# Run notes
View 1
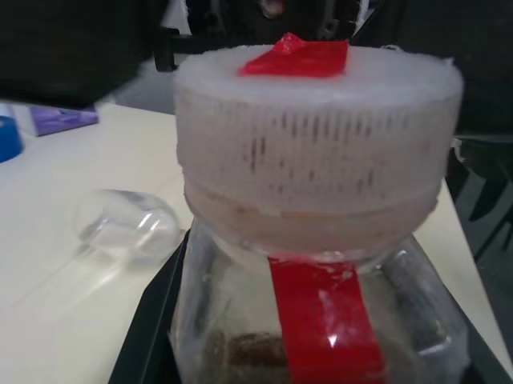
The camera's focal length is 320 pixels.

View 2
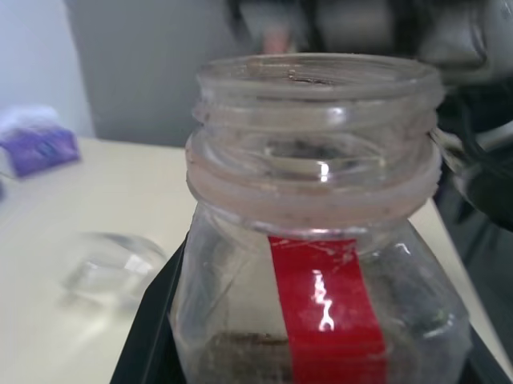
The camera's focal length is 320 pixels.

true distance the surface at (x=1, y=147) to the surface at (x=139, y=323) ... 60.6cm
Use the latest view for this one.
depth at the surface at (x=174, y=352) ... 6.0cm
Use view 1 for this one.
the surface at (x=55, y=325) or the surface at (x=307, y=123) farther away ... the surface at (x=55, y=325)
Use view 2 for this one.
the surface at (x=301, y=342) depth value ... 6.2cm
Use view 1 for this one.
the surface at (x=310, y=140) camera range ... 6.9cm
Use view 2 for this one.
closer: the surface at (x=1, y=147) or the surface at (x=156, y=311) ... the surface at (x=156, y=311)
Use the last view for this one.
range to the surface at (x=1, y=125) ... 53.3cm
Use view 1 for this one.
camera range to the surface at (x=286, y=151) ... 7.0cm
